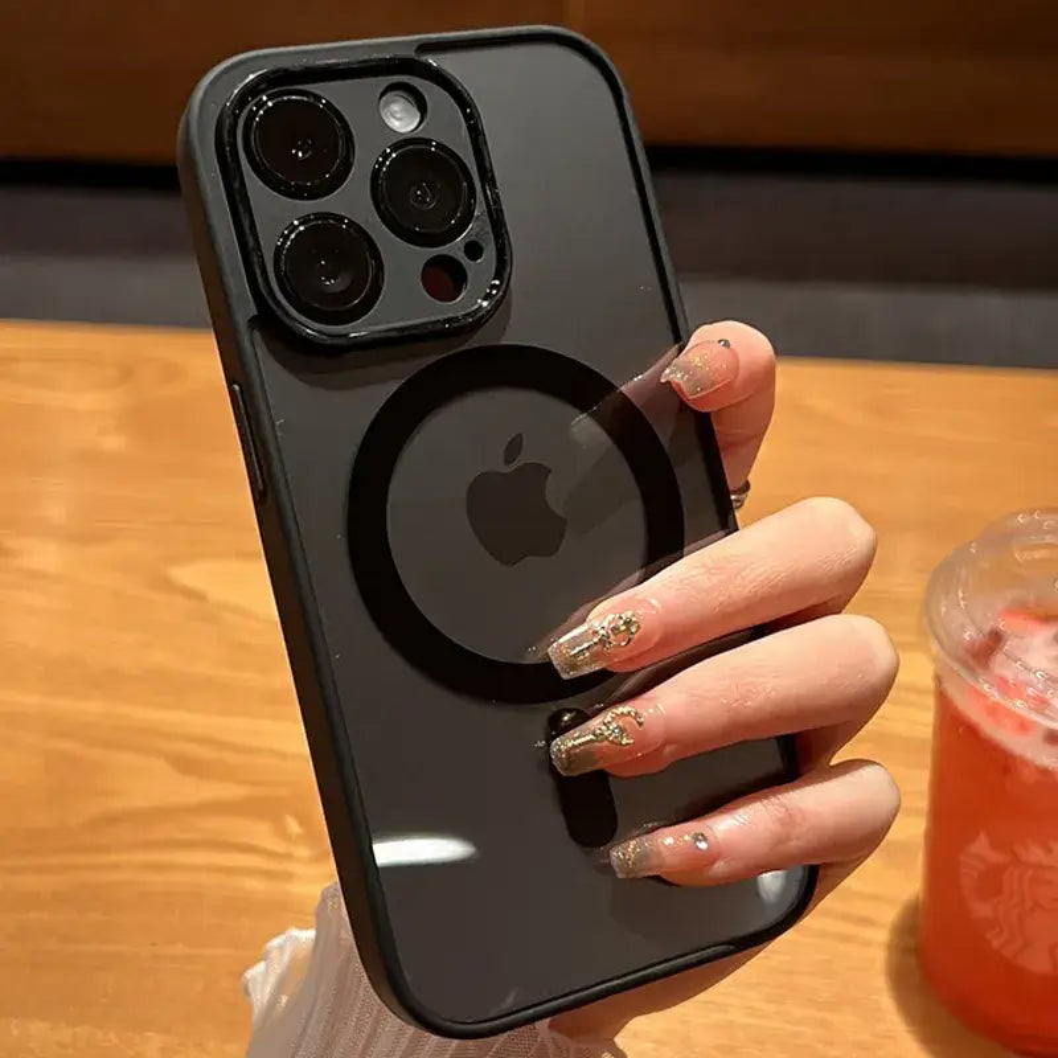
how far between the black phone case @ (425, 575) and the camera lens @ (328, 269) ~5.0 centimetres
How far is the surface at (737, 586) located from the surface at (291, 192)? ~9.2 centimetres
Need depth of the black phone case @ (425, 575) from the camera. ~32.9 centimetres
